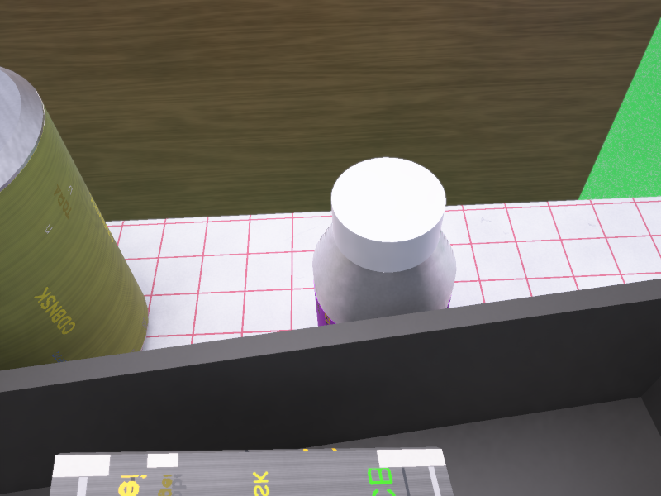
### From where the camera is, is the bottle located at column 383, row 245 the more distant one compared to the point at column 457, row 249?
A: No
B: Yes
A

### What distance separates the point at column 457, row 249 from the bottle located at column 383, row 245?
A: 4.8 inches
B: 7.7 inches
A

### depth from camera for the point at column 517, row 457
A: 7.8 inches
B: 2.9 inches
C: 4.8 inches
D: 12.9 inches
A

### Guess how far the point at column 315, row 53 is from the lens.
A: 5.5 inches
B: 11.4 inches
C: 23.8 inches
D: 49.3 inches
C

### dist the point at column 98, row 320 to the point at column 146, row 83?
A: 9.1 inches
B: 41.3 inches
C: 19.4 inches
D: 4.3 inches
C

### Would you say the point at column 98, row 320 is behind the point at column 146, row 83, depth-wise, from the camera's view?
A: No
B: Yes
A

